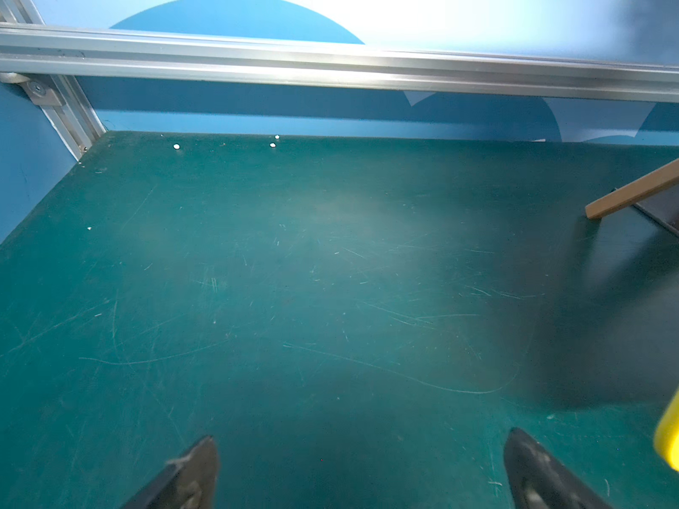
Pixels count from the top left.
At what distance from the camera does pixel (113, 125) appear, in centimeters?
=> approximately 36.2 cm
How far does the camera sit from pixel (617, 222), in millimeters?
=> approximately 268 mm
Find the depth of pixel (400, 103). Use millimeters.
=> approximately 354 mm
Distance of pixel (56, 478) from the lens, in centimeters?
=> approximately 14.1 cm
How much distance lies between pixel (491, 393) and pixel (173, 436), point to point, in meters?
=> approximately 0.180 m
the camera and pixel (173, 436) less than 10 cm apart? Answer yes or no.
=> no
